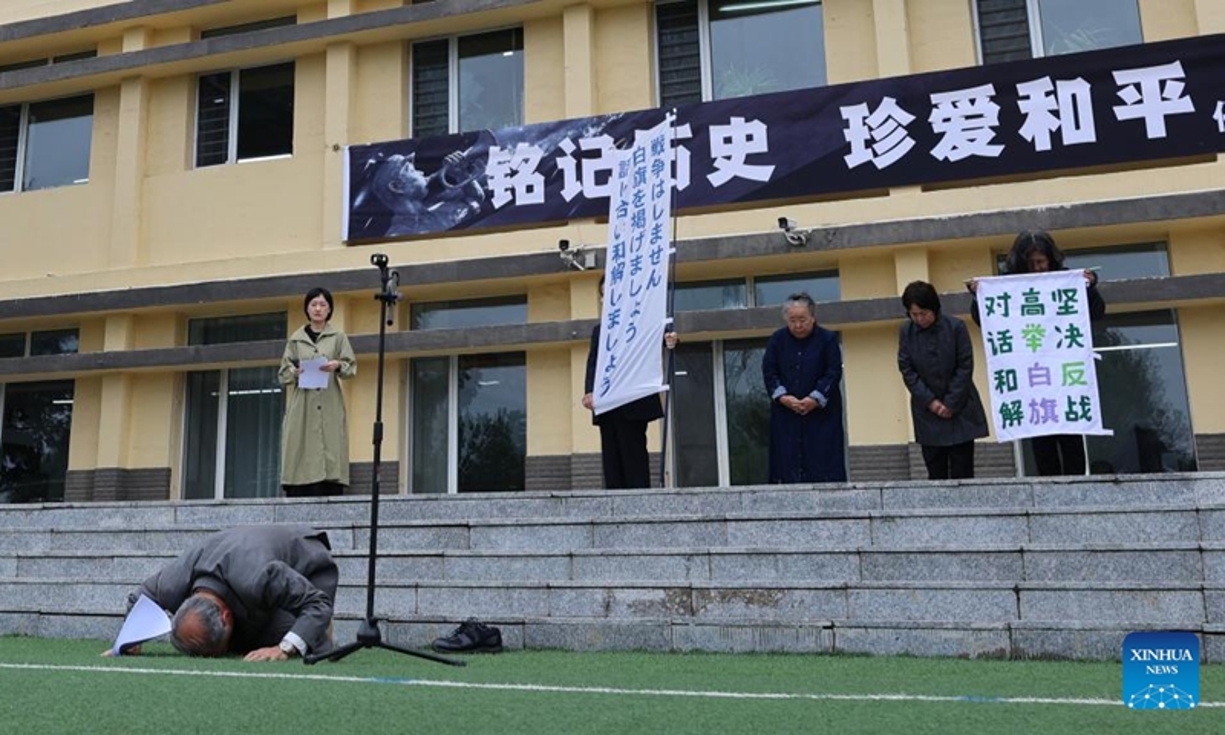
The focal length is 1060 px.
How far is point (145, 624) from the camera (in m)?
5.113
